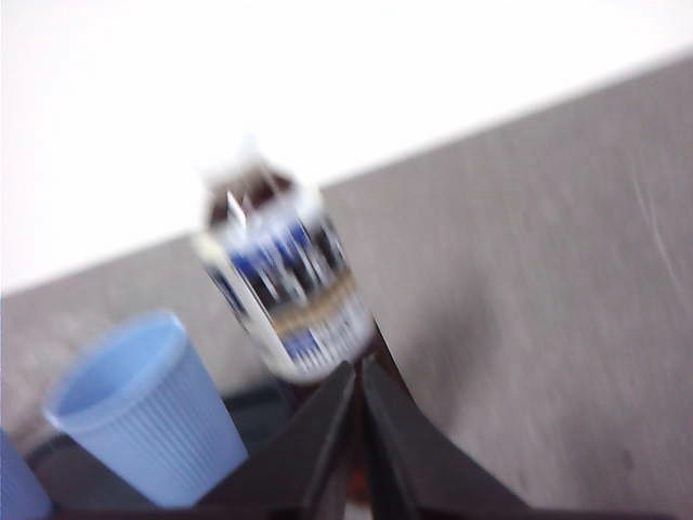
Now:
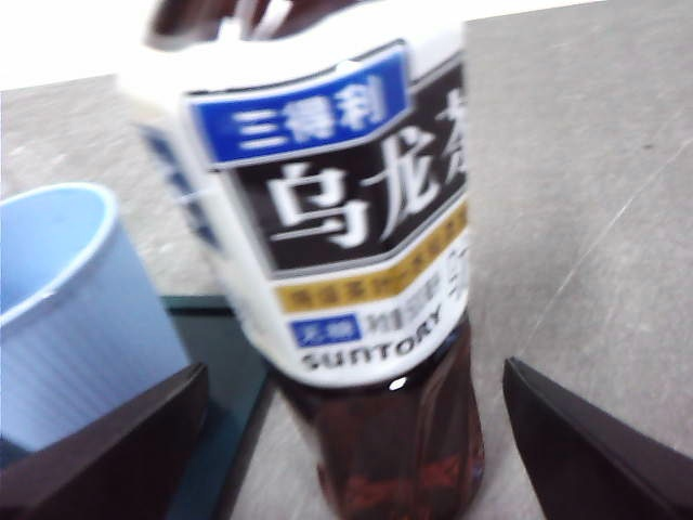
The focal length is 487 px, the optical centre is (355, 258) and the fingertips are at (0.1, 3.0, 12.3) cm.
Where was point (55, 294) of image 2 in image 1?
[169, 379]
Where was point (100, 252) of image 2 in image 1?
[184, 355]
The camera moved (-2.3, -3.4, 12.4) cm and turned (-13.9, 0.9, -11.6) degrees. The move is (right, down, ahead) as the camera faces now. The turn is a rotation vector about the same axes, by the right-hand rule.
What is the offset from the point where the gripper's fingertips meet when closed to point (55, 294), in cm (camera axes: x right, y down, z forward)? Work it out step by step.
Same point in image 1: (169, 379)
Lens distortion: small
Corrected for the turn = (169, 379) rotated by (13.9, -0.9, 11.6) degrees = (156, 220)
Parallax in x = 156 - 55 = 101 px
Pixels from centre = 156 - 355 = -199 px
Depth = (focal length * move right - pixels from centre * move ahead) / parallax = (487 * (-2.3) - (-199) * 12.4) / 101 = (-1120.1 - (-2467.6)) / 101 = 1347.5 / 101 = 13.3 cm
Right of the camera = (x - centre x) * depth / focal length = (55 - 355) * 13.3 / 487 = -8.2 cm
Down from the camera = (y - centre y) * depth / focal length = (294 - 258) * 13.3 / 487 = 1.0 cm
Offset = (right, down, depth) - fingertips = (-8.2, 1.0, 13.3) - (0.1, 3.0, 12.3) = (-8.3, -2.0, 1.0) cm
Between the fingers? no
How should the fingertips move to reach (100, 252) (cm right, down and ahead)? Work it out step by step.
Same point in image 1: (184, 355)
Lens distortion: small
Corrected for the turn = (184, 355) rotated by (13.9, -0.9, 11.6) degrees = (173, 200)
Parallax in x = 173 - 100 = 73 px
Pixels from centre = 173 - 355 = -182 px
Depth = (focal length * move right - pixels from centre * move ahead) / parallax = (487 * (-2.3) - (-182) * 12.4) / 73 = (-1120.1 - (-2256.8)) / 73 = 1136.7 / 73 = 15.6 cm
Right of the camera = (x - centre x) * depth / focal length = (100 - 355) * 15.6 / 487 = -8.2 cm
Down from the camera = (y - centre y) * depth / focal length = (252 - 258) * 15.6 / 487 = -0.2 cm
Offset = (right, down, depth) - fingertips = (-8.2, -0.2, 15.6) - (0.1, 3.0, 12.3) = (-8.3, -3.2, 3.3) cm
Between the fingers? no
